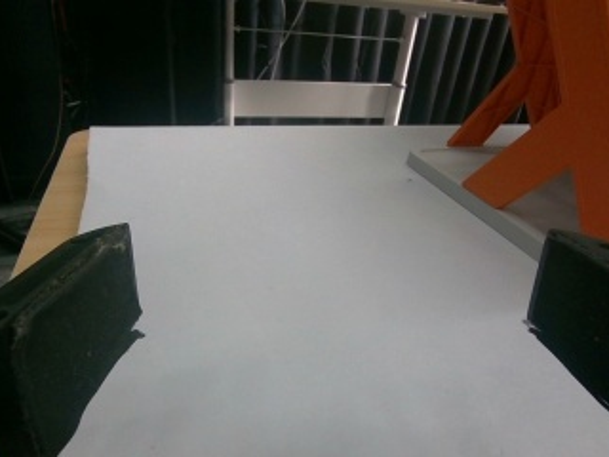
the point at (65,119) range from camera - 1.26 m
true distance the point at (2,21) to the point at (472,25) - 1.61 m
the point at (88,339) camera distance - 0.07 m
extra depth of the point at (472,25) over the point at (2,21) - 0.56 m
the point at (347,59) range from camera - 1.57 m
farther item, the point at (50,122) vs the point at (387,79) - the point at (387,79)
